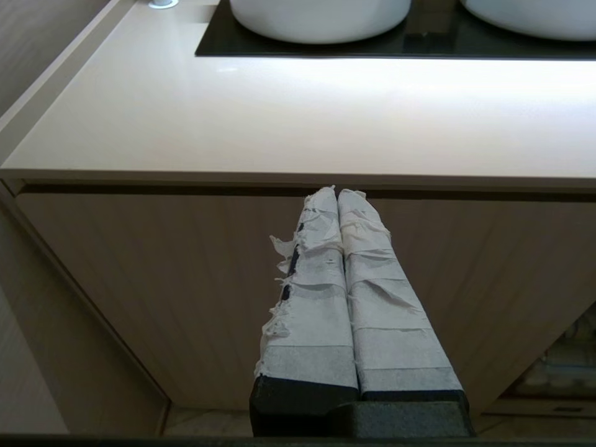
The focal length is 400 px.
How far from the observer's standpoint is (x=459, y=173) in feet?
1.446

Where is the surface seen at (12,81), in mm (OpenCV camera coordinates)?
(-391, -195, 558)

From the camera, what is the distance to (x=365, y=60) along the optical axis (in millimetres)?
615

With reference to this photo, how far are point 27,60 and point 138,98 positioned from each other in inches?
7.25

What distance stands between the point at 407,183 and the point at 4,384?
0.620m

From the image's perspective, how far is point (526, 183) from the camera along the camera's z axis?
44.2cm

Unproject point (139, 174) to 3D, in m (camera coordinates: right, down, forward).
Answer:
(-0.178, -0.055, 0.457)

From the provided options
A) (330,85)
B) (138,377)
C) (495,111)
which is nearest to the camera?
(495,111)

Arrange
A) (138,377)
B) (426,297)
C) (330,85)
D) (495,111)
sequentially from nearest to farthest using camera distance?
(495,111)
(330,85)
(426,297)
(138,377)

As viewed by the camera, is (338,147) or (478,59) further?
(478,59)

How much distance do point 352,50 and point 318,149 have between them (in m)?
0.255

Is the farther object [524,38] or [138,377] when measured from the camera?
[138,377]

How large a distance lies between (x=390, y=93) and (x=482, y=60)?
0.176 meters

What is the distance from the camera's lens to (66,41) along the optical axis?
66.1 centimetres

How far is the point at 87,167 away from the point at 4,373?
0.351 metres

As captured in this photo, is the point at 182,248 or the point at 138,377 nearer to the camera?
the point at 182,248

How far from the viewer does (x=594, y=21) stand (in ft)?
1.956

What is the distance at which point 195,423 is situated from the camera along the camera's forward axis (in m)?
1.122

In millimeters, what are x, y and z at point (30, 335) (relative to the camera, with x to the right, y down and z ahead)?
(-410, 172, 619)

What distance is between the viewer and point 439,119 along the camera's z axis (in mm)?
509

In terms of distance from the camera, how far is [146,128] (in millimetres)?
508

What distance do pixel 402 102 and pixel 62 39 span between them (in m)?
0.547

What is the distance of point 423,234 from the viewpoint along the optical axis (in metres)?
0.508
